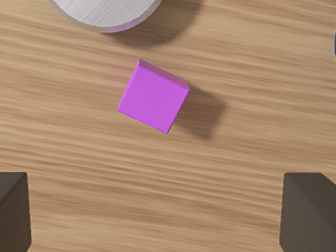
more distant of the block at <154, 96> / the spot at <101, 187>:
the spot at <101, 187>
the spot at <186, 15> depth:
11.8 inches
the spot at <239, 161> depth from viewpoint:
13.0 inches
camera range to the spot at <57, 94>:
12.2 inches
estimated 3D distance, the spot at <239, 161> to the block at <154, 96>:
3.9 inches
depth to the spot at <295, 35>:
12.1 inches
3D dist the spot at <57, 94> to the spot at <101, 187>:
3.2 inches
the spot at <36, 231> camera distance:
13.3 inches
